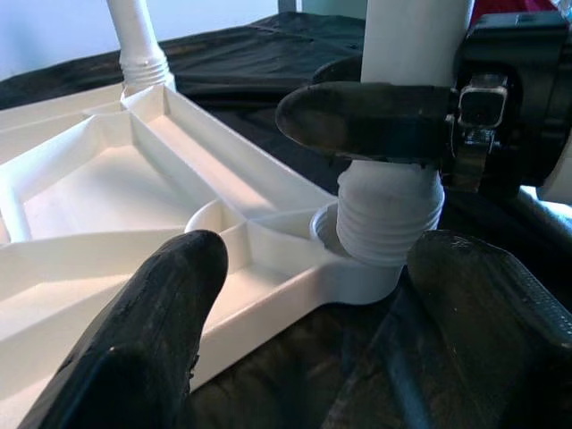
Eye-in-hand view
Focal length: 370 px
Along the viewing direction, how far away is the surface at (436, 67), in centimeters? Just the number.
12.2
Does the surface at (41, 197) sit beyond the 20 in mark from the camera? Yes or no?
No
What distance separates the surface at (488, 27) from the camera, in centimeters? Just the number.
11.1
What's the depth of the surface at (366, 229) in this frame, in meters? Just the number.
0.162
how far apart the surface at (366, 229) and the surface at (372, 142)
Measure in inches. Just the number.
1.9
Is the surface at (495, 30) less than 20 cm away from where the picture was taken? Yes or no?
Yes
